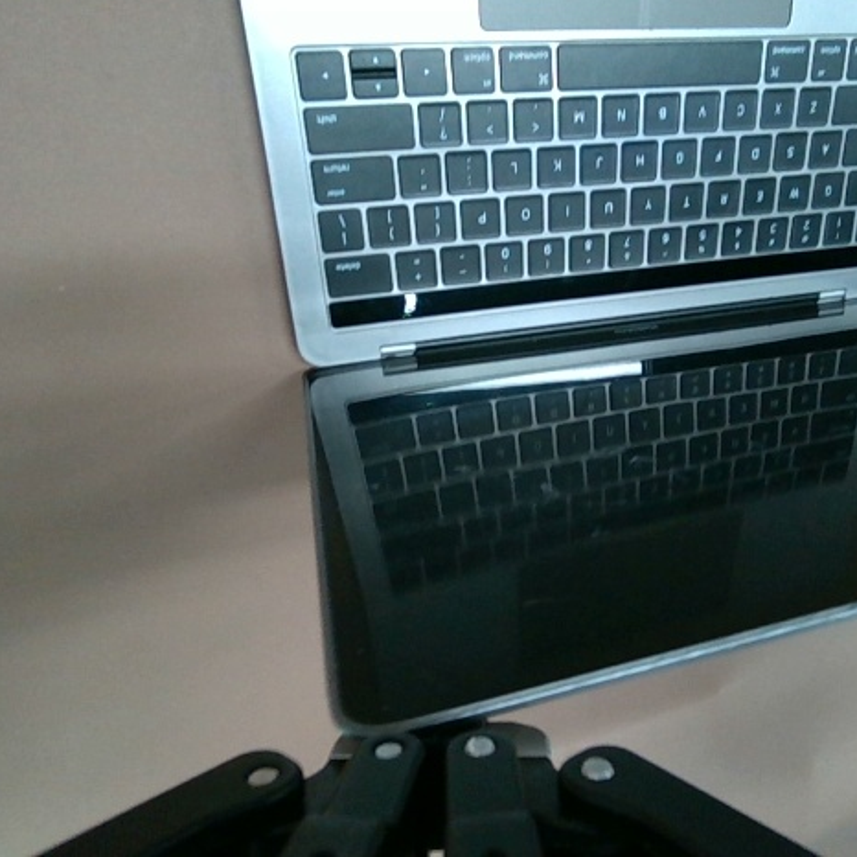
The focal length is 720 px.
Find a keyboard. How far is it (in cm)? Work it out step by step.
Location: (548, 171)
Endpoints: (605, 42), (611, 294)
Size in pixels = √((611 − 605)² + (294 − 42)²) = 252 px
Real size ≈ 10.2 cm
Depth = focal length × real size ÷ size in pixels = 720 × 10.2 ÷ 252 = 29.1 cm
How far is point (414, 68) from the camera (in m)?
0.265
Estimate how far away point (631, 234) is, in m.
0.315
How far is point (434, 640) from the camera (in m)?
0.142
